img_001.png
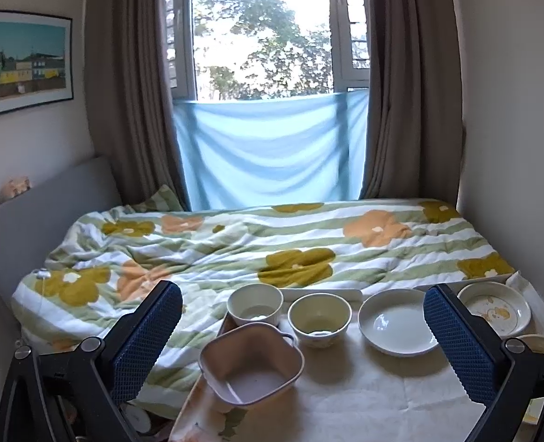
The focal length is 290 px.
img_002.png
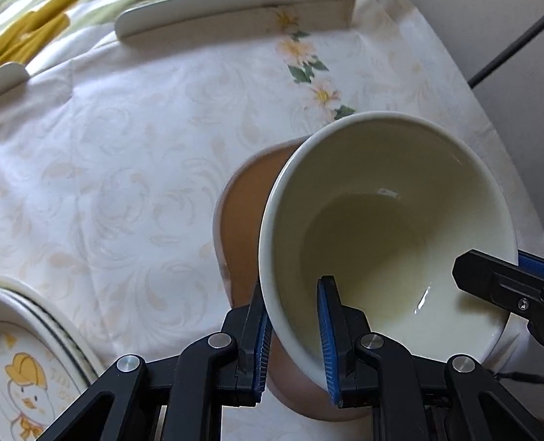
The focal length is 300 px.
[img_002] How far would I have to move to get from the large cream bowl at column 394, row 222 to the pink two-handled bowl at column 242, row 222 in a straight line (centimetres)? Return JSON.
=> {"answer_cm": 7}
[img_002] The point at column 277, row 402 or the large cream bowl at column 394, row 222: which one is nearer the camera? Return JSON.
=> {"answer": "large cream bowl at column 394, row 222"}
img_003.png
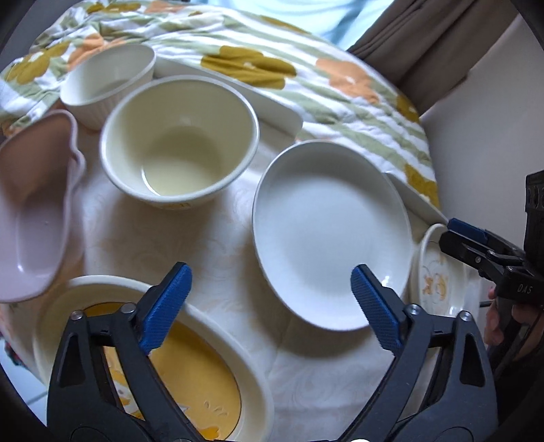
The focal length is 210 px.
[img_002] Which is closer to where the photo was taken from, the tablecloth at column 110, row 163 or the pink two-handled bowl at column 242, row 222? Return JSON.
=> {"answer": "pink two-handled bowl"}
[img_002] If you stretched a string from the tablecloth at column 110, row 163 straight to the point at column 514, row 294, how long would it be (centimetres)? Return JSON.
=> {"answer_cm": 25}
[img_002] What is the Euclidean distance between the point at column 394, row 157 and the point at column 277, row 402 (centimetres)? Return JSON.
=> {"answer_cm": 17}
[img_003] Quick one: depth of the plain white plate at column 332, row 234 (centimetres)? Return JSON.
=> {"answer_cm": 20}
